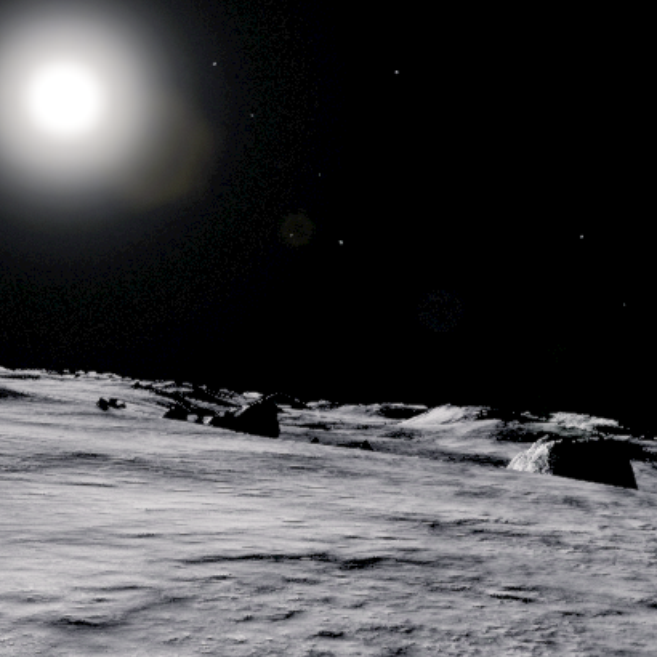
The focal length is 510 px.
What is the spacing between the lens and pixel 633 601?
13185mm

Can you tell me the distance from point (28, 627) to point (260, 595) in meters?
4.00

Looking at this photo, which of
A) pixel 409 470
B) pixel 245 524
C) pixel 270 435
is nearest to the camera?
pixel 245 524

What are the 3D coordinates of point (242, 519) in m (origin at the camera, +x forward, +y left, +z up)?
(18.53, 2.80, -6.36)

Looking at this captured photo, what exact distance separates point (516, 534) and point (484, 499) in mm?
12463

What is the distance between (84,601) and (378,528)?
474 inches

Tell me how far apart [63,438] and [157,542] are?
99.5 ft

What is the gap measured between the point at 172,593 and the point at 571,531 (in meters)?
19.9

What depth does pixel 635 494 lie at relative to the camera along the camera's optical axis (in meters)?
45.7

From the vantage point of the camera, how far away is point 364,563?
1422 centimetres

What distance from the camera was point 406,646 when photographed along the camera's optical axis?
8884mm

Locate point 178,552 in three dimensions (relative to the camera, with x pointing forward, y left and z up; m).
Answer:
(13.48, 3.56, -5.32)

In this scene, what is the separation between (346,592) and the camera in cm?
1153

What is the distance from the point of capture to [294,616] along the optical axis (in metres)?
9.77

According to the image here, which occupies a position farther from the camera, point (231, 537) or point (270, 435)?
point (270, 435)

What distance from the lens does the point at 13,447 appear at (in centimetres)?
3227

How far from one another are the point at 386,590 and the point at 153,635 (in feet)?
17.7

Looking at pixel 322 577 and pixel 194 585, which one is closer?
pixel 194 585

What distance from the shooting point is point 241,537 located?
51.8 ft

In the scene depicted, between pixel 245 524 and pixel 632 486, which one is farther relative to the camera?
pixel 632 486

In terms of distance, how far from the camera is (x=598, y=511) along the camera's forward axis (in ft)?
109

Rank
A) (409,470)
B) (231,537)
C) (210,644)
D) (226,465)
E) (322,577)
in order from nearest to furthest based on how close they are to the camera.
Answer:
1. (210,644)
2. (322,577)
3. (231,537)
4. (226,465)
5. (409,470)

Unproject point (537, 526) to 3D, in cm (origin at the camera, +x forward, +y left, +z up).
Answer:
(2429, -971, -896)
